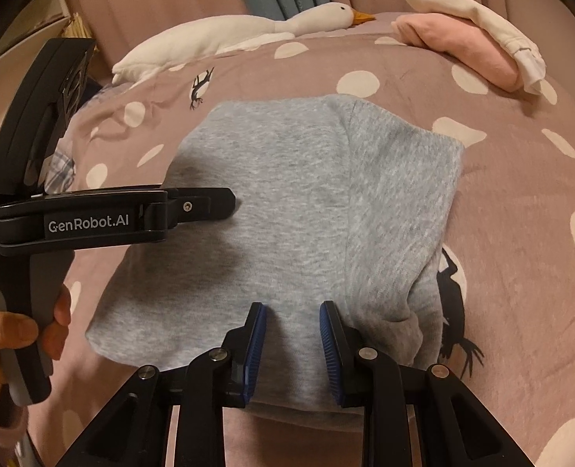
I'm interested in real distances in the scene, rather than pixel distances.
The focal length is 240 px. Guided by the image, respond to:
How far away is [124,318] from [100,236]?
3.21 inches

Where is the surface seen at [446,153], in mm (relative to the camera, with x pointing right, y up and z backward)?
(91, 48, -112)

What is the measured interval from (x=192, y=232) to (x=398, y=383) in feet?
0.451

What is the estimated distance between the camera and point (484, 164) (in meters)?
0.159

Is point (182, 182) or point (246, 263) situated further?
point (182, 182)

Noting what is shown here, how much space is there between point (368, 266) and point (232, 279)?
73 mm

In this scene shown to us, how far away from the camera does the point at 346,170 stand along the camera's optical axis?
0.475 ft

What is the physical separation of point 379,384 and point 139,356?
0.440 ft

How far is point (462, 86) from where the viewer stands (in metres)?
0.241

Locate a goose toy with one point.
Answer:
[233, 35]

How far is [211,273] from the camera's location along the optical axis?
5.26 inches

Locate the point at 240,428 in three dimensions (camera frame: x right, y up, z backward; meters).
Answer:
(-0.026, -0.104, -0.097)

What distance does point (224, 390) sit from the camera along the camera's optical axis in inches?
2.43

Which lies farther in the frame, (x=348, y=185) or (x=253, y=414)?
(x=348, y=185)

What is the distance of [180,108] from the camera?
0.439 metres

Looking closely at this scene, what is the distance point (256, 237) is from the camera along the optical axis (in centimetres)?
14.1

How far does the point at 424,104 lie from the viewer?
24.1 cm

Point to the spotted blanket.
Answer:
(523,222)

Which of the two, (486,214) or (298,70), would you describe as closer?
(486,214)

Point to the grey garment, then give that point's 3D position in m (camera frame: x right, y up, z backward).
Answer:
(280,222), at (-0.004, 0.006, -0.144)
